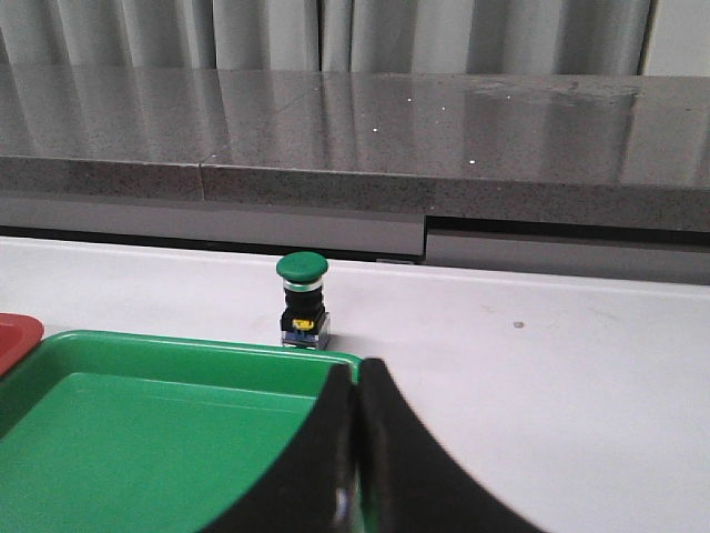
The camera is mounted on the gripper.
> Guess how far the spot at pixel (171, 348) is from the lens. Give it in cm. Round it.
Around 40 centimetres
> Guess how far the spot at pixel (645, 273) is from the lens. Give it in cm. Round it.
Around 52 centimetres
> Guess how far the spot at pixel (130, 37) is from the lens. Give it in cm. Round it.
Around 104 centimetres
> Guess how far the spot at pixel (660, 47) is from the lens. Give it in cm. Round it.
Around 96 centimetres
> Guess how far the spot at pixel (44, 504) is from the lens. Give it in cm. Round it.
Around 30 centimetres
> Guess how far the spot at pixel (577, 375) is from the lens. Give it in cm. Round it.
Around 40 centimetres
